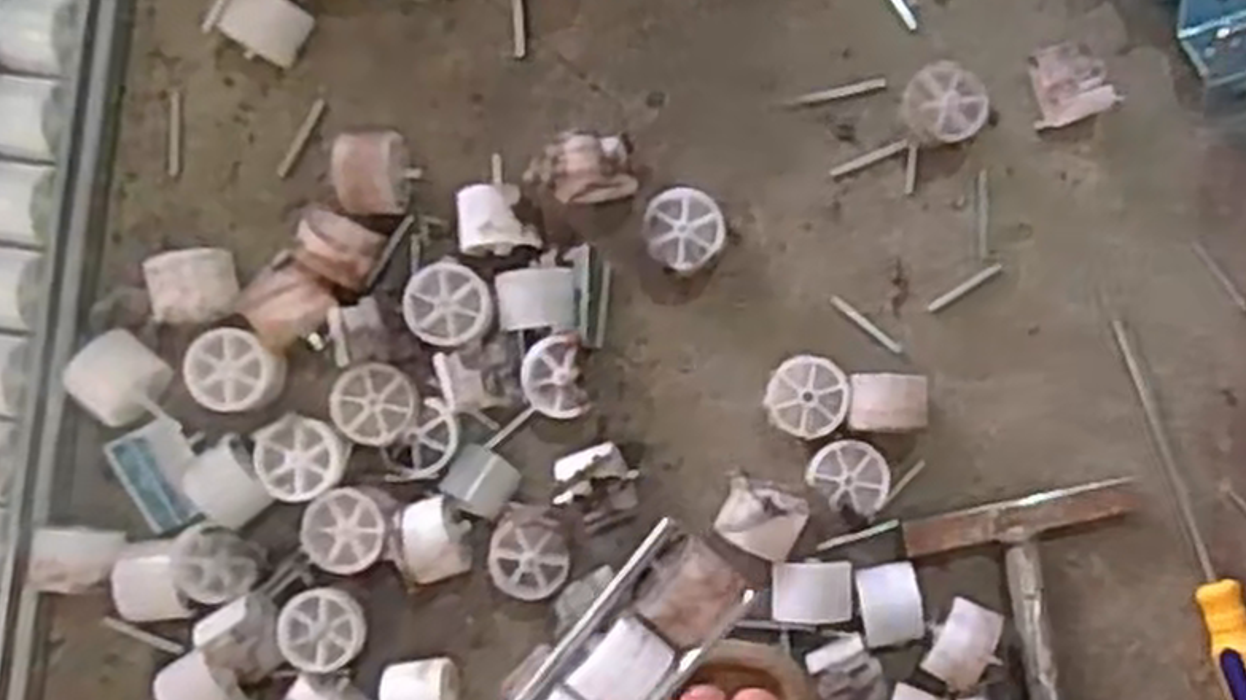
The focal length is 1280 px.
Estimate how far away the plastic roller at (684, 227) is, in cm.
55.7
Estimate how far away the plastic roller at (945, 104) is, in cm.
55.9
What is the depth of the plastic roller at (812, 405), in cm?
55.7
